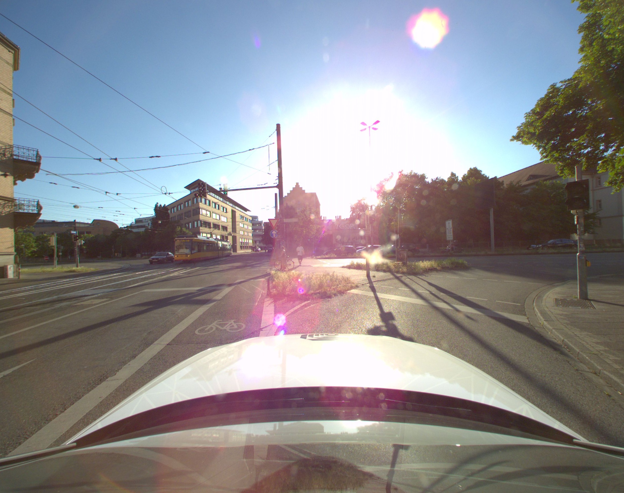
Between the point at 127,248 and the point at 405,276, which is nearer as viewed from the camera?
the point at 405,276

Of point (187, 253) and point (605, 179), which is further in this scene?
point (187, 253)

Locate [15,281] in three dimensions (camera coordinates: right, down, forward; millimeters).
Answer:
(-17806, 2101, 13795)

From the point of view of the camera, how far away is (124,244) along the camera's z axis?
59672mm

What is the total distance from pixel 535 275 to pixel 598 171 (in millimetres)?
5782

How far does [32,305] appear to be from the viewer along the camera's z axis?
691 cm

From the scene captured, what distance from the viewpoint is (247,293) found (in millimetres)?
8070

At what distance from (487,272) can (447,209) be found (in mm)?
29926

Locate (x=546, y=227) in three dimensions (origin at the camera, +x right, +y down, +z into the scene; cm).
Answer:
(3356, -258, 3407)

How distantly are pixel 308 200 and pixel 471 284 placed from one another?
7310cm

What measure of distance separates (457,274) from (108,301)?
14172mm

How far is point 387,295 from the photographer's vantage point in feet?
23.4

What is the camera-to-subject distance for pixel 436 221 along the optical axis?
39557mm

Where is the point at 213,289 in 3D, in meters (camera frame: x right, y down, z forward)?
(-3.96, 1.68, 8.95)

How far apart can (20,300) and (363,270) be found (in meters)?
14.2

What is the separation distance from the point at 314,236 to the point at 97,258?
222ft

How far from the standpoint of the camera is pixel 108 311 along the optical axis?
19.4 ft

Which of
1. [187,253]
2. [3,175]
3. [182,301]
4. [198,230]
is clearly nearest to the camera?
[182,301]

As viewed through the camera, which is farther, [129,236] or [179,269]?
[129,236]

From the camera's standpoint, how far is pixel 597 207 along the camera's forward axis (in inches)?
1602

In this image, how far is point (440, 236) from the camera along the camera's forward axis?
38.6 meters

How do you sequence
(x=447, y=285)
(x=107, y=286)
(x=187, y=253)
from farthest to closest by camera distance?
(x=187, y=253)
(x=107, y=286)
(x=447, y=285)

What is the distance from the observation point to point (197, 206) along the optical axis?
6774 cm
